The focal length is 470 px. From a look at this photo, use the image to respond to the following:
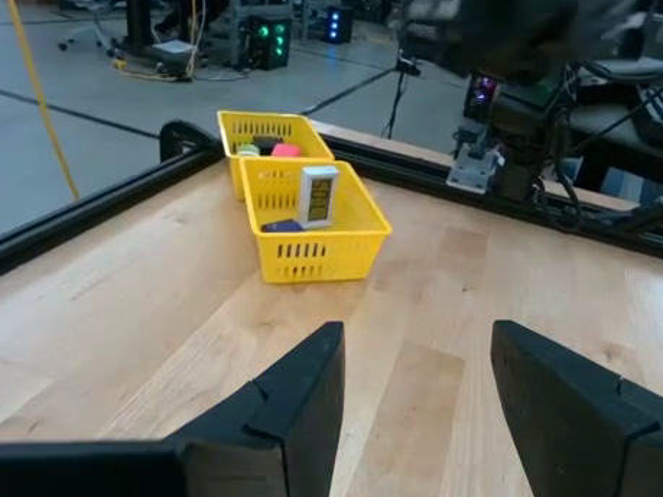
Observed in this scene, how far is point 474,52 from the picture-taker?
12.42 inches

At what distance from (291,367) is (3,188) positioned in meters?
2.660

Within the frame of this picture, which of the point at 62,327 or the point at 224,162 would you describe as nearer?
the point at 62,327

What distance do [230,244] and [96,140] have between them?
2812mm

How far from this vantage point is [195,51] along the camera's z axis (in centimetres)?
429.9

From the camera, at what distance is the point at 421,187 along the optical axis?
1.957ft

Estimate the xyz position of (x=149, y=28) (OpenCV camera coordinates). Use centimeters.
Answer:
(-161.6, -197.1, 434.4)

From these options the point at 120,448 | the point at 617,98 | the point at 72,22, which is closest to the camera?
the point at 120,448

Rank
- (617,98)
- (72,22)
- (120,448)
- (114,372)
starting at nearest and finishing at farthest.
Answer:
1. (120,448)
2. (114,372)
3. (617,98)
4. (72,22)

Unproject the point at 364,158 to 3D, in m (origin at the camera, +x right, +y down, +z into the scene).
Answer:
(0.046, -0.122, 0.636)

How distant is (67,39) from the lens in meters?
4.817

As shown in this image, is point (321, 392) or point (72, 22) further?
point (72, 22)

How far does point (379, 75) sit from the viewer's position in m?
4.555

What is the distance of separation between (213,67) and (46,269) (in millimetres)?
4579

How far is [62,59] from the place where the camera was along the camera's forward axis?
4.248 m

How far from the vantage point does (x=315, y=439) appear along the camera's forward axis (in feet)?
0.246

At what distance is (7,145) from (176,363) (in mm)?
2931

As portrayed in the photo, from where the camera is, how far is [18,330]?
327mm

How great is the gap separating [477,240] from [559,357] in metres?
0.444

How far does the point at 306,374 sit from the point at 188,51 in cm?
468.2

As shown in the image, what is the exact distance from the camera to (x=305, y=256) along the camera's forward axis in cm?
38.1

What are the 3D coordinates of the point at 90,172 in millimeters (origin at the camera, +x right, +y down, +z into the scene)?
(-1227, -388, 2506)

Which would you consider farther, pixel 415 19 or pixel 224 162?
pixel 224 162
